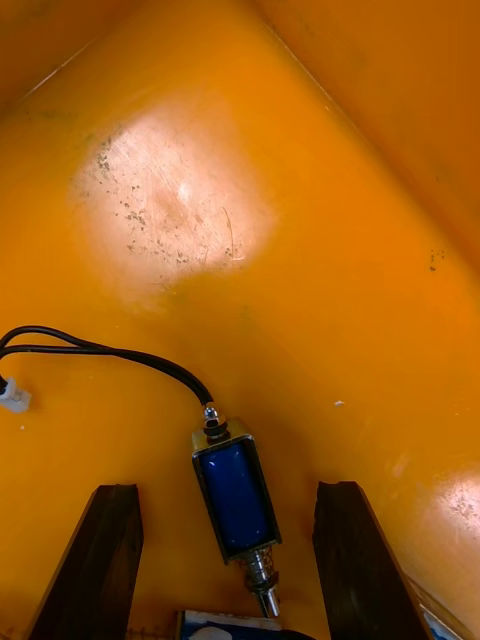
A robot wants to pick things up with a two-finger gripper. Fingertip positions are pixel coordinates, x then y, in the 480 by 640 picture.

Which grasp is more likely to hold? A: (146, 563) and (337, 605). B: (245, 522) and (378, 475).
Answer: A

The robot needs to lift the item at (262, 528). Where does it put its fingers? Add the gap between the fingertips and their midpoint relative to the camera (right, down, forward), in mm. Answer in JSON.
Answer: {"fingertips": [[170, 527], [309, 482]], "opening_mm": 38, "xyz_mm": [3, 52, 104]}

